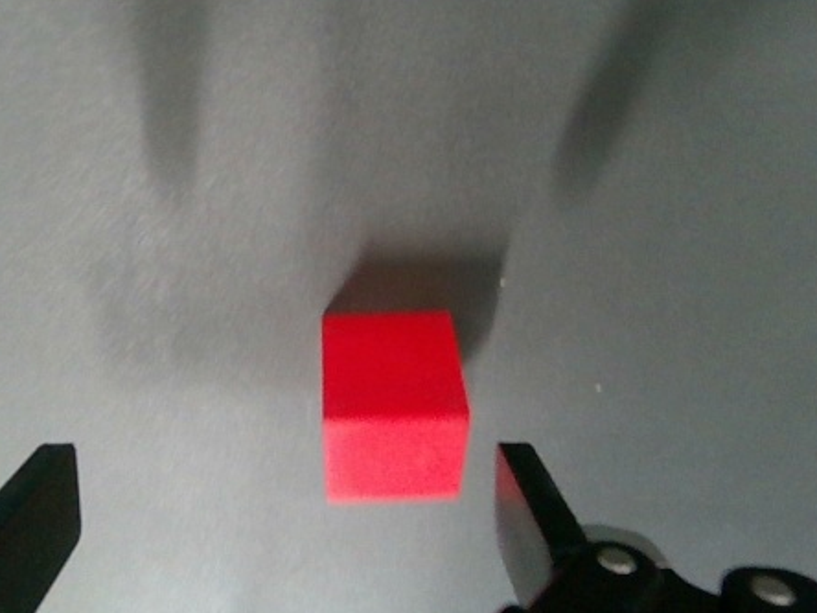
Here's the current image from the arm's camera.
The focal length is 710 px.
- How wide does the hand have to open to take the red cube in millimeters? No need to be exact.
- 34 mm
- Estimate the actual length of the red cube. Give it in millimeters. No need to be exact.
- 49 mm
- Find the depth of the red cube. Give it in millimeters. No need to be exact.
- 170 mm
